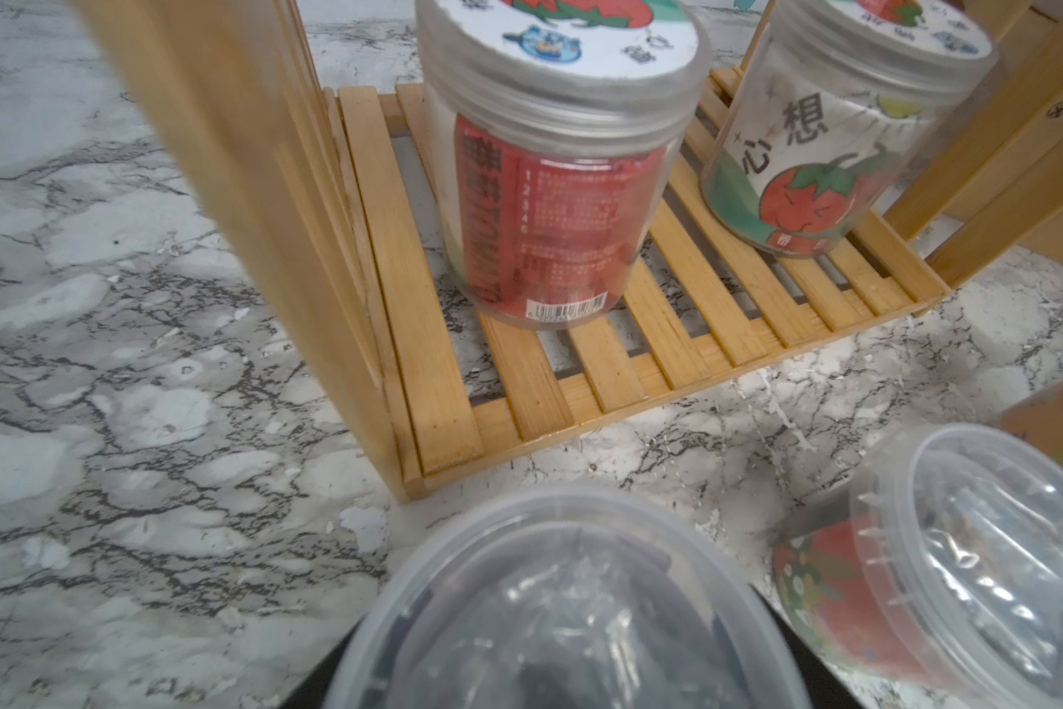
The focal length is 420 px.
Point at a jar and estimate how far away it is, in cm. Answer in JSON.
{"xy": [564, 68], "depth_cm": 9.8}
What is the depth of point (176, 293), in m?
0.171
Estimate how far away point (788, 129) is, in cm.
17.5
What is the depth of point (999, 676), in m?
0.094
